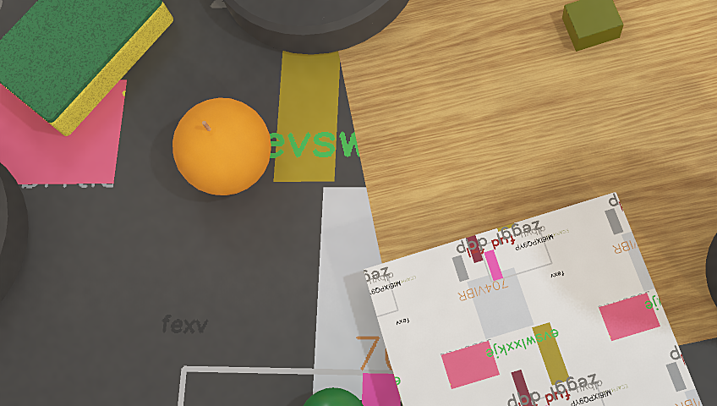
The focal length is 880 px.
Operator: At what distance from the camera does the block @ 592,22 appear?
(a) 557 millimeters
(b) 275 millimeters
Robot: a
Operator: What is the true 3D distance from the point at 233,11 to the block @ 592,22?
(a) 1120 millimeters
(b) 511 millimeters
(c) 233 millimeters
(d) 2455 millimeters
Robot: c
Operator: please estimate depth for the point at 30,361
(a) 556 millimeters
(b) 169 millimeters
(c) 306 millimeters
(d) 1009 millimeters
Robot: a
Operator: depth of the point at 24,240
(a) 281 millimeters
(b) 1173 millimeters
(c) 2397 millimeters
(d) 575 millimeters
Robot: d
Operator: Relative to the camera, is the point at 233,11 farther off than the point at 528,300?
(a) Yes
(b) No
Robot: a
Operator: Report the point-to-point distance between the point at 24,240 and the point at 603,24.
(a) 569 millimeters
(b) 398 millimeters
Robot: b
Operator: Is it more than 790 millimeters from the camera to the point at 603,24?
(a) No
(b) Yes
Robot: a
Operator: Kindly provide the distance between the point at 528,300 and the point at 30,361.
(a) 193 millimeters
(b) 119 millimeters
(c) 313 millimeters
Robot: c
